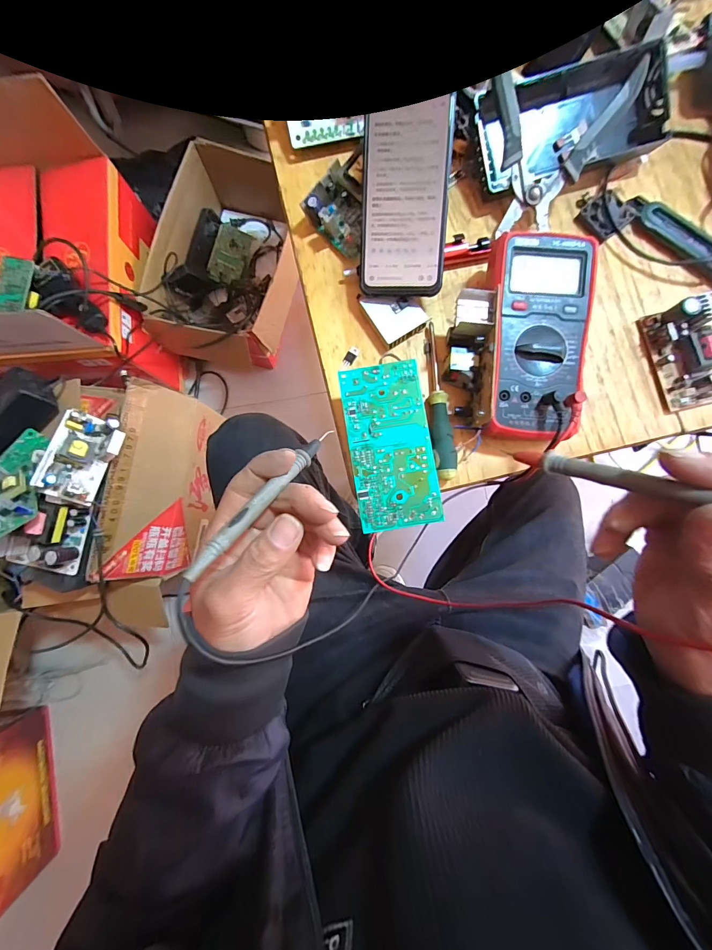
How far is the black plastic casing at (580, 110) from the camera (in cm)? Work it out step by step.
Edges: (480, 151), (668, 91)
Real size across the view ~ 19.0 cm
Size in pixels = sqrt((668 - 480)**2 + (151 - 91)**2) = 197 px
Focal length ~ 380 px
Distance = focal length * real size / size in pixels = 380 * 19.0 / 197 = 36.6 cm
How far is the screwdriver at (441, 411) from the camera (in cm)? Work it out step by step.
Edges: (425, 328), (451, 480)
Real size across the view ~ 14.8 cm
Size in pixels = sqrt((451 - 425)**2 + (480 - 328)**2) = 154 px
Distance = focal length * real size / size in pixels = 380 * 14.8 / 154 = 36.5 cm
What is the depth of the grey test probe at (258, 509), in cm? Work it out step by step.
Edges: (329, 431), (184, 580)
Real size across the view ~ 13.0 cm
Size in pixels = sqrt((329 - 184)**2 + (580 - 431)**2) = 208 px
Distance = focal length * real size / size in pixels = 380 * 13.0 / 208 = 23.8 cm
